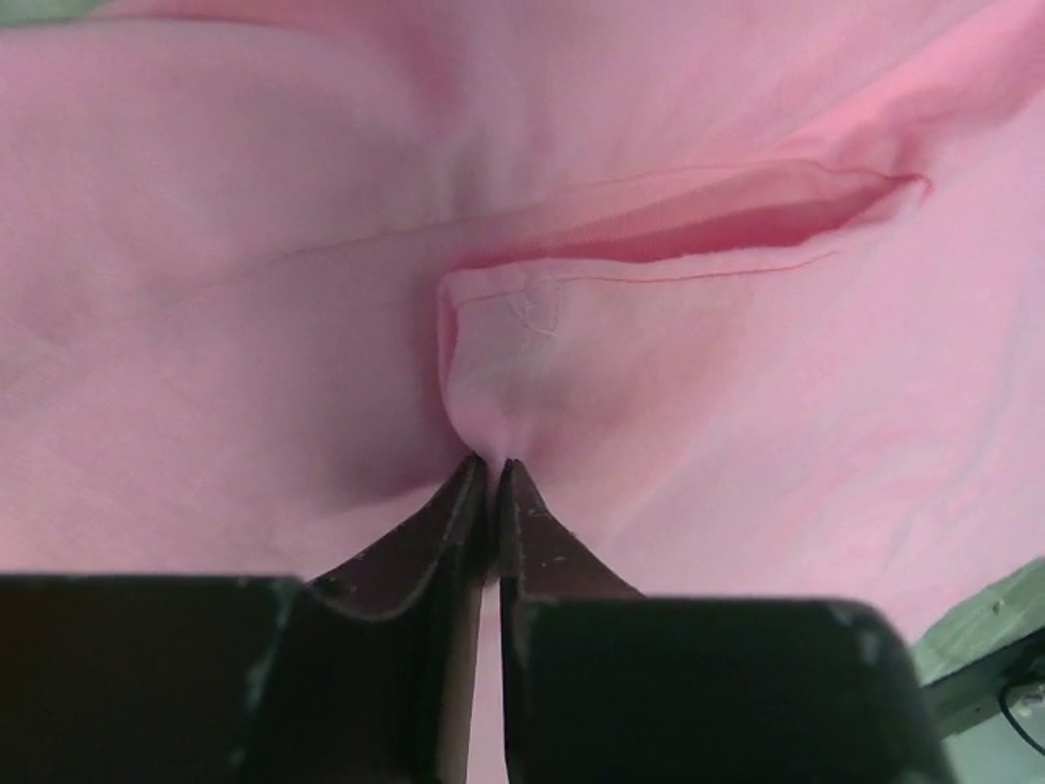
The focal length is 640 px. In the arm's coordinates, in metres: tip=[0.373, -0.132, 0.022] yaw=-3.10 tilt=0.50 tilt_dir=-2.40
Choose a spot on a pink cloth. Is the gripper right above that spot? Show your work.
Pink cloth: at (706, 257)
Going straight down, the gripper lands at: (481, 449)
Gap right in the image ~ 0.053 m
Gap up in the image ~ 0.044 m
Image right, in the arm's axes = (cos(yaw), sin(yaw)) = (cos(-3.10), sin(-3.10)) = (-0.999, -0.042)
Image up, in the arm's axes = (-sin(yaw), cos(yaw)) = (0.042, -0.999)
Move = gap right * image right + gap up * image up = 0.053 * (-0.999, -0.042) + 0.044 * (0.042, -0.999) = (-0.051, -0.046) m
New position = tip + move = (0.373, -0.132) + (-0.051, -0.046) = (0.322, -0.178) m
Length of the move = sqrt((-0.051)**2 + (-0.046)**2) = 0.069 m
Lined up (within 0.02 m)? 0.069 >= 0.02, so no
